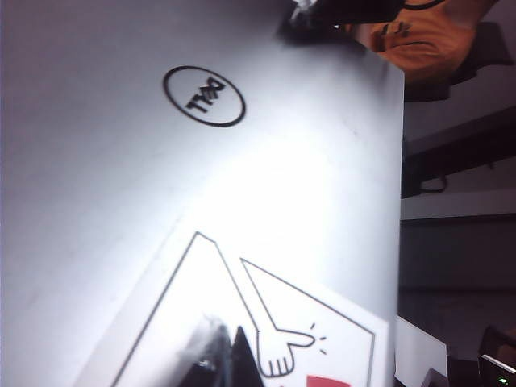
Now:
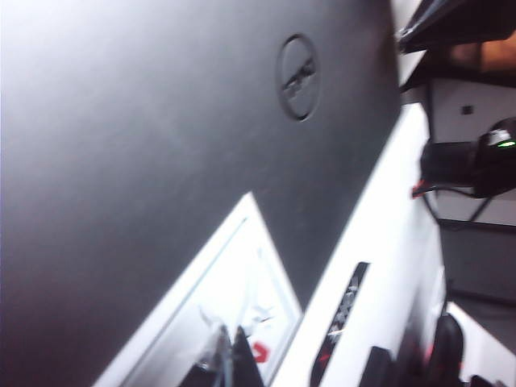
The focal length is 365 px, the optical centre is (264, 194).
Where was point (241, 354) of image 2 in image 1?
on the gripper
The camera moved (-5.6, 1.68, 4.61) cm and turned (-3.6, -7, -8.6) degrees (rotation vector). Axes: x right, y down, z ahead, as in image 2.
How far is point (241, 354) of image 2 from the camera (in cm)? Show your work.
Match in image 1: it moves with the camera, so can't triangulate
Depth by eye ≈ 8.5 cm
